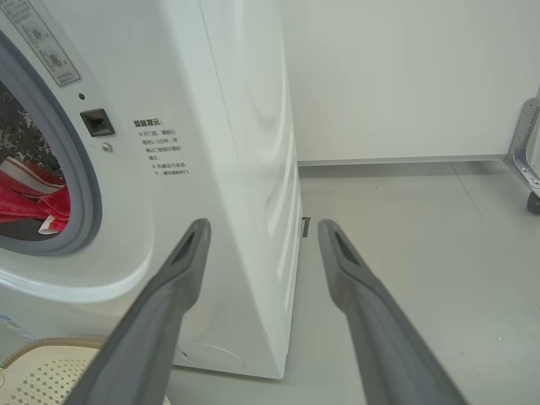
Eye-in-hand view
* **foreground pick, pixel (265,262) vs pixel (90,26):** pixel (90,26)
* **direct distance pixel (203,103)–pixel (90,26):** 7.7cm
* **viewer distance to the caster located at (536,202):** 68.6cm
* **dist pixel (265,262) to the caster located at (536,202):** 73.8cm
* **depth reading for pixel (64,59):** 18.9cm
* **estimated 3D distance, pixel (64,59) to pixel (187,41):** 9.5cm
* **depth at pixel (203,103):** 19.2cm
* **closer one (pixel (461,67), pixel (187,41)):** pixel (187,41)
